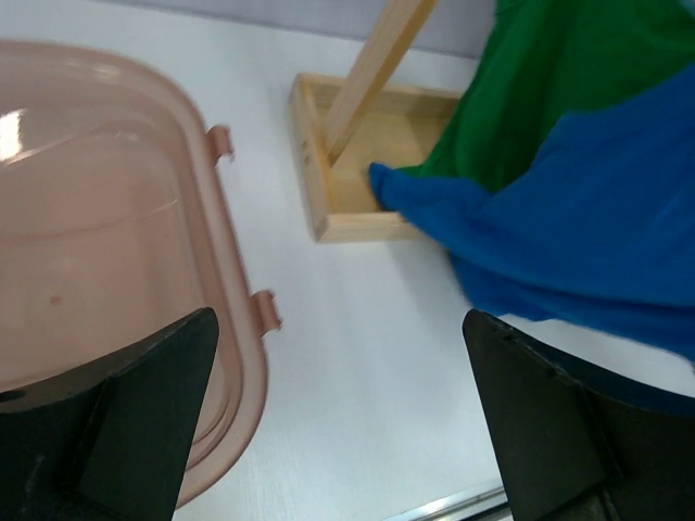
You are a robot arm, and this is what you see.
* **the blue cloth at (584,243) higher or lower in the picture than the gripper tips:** higher
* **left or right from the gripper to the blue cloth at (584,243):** right
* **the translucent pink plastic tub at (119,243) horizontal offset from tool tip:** left by 246 mm
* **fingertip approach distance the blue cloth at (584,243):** 203 mm
